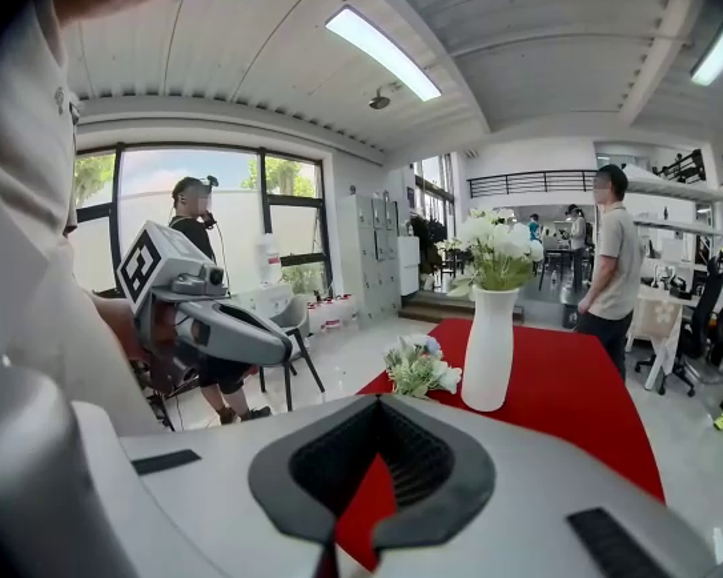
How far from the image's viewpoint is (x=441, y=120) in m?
2.26

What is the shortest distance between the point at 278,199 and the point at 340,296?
1636 millimetres

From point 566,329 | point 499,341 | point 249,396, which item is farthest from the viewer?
point 566,329

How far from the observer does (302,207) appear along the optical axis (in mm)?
2889

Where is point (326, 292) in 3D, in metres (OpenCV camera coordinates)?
(-0.575, 0.053, 3.329)

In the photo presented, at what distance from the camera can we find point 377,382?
463mm

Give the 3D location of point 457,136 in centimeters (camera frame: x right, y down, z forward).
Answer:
(136.5, -230.0, 240.1)

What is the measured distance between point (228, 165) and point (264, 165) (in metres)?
0.46

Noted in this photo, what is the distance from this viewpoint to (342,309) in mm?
2768

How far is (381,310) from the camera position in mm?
3045

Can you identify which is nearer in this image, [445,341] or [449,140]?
[445,341]

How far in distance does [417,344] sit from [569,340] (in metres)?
0.56

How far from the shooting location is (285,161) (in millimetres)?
2594

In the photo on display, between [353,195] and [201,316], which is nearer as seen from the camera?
[201,316]

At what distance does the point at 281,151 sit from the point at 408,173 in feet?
9.15

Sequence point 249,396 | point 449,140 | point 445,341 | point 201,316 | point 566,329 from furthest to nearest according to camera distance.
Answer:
point 449,140, point 566,329, point 249,396, point 445,341, point 201,316

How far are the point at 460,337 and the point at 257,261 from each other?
6.299ft

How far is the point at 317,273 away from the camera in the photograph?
3.22 m

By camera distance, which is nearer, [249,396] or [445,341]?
[445,341]

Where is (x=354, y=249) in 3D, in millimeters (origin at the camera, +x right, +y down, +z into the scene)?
(-95, -538, 2738)

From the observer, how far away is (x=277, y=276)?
2.04 meters

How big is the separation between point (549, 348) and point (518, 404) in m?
0.30

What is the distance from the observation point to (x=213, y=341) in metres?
0.15
